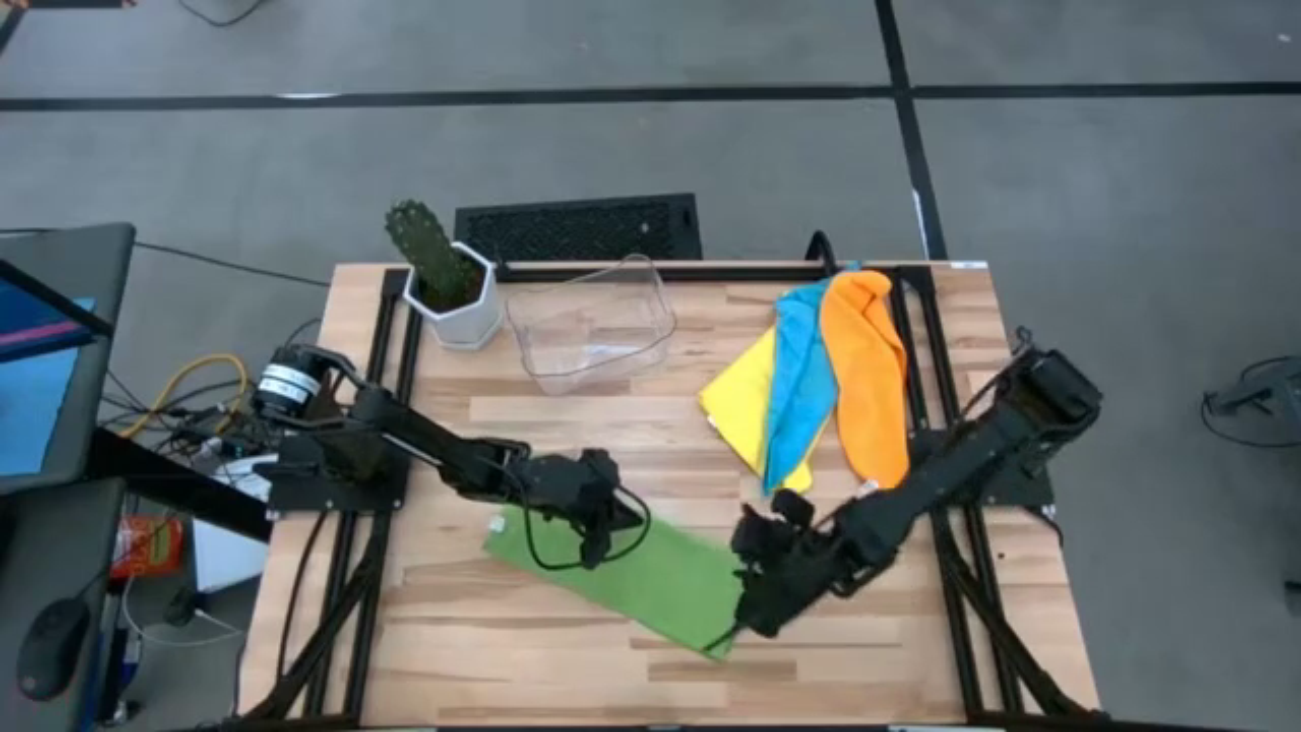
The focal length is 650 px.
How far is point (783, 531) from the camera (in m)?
0.81
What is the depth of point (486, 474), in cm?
82.3
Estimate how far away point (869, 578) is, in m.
0.69
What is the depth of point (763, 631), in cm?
79.0
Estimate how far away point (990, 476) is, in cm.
89.5
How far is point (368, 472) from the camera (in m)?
0.92
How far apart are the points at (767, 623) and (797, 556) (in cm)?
12.2
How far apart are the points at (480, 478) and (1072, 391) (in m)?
0.67
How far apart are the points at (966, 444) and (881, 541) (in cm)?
13.3
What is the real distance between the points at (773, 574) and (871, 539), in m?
0.11
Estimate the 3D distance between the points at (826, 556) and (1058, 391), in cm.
29.1
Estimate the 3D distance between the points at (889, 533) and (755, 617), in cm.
20.8
